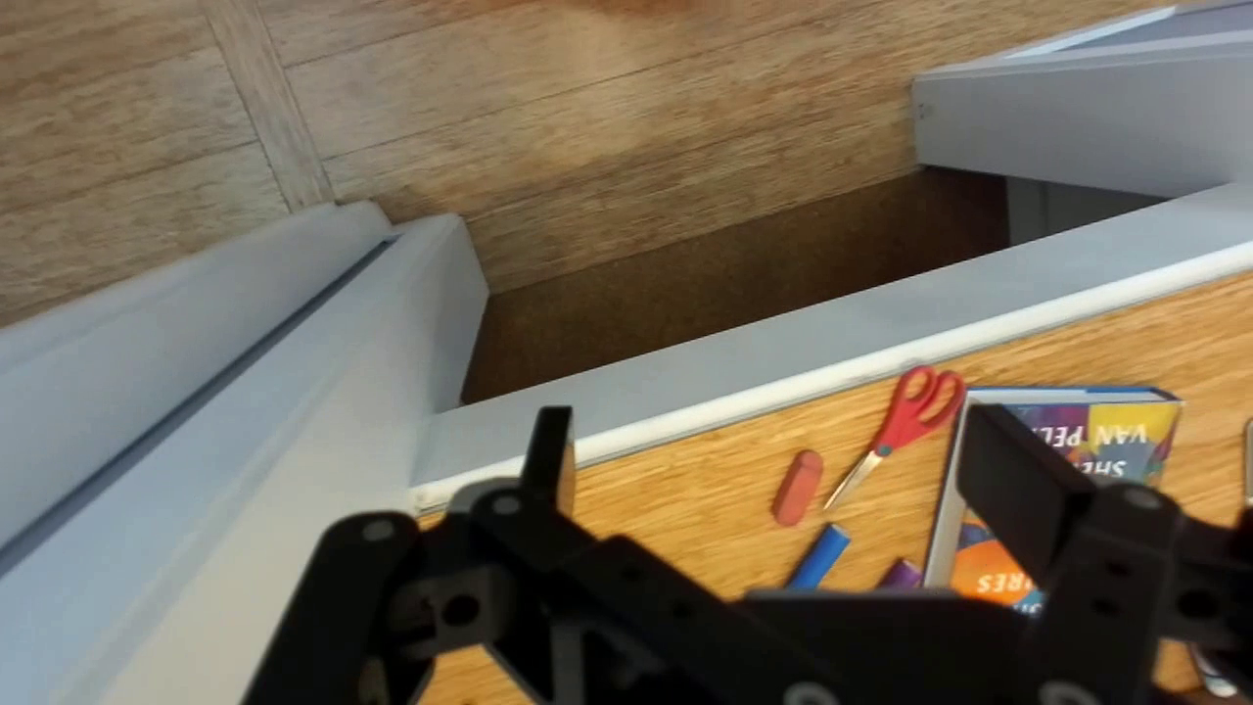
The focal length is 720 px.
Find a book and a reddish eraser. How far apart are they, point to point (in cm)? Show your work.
Book: pixel (1120, 435), depth: about 51.7 cm
Reddish eraser: pixel (797, 488), depth: about 52.4 cm
Difference across the image: about 23.4 cm
Depth difference = 52.4 - 51.7 = 0.7 cm
Distance = sqrt(difference across the image^2 + depth difference^2) = sqrt(23.4^2 + 0.7^2) = 23.4 cm
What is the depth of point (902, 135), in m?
1.216
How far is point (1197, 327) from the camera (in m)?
0.538
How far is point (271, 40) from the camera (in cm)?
104.8
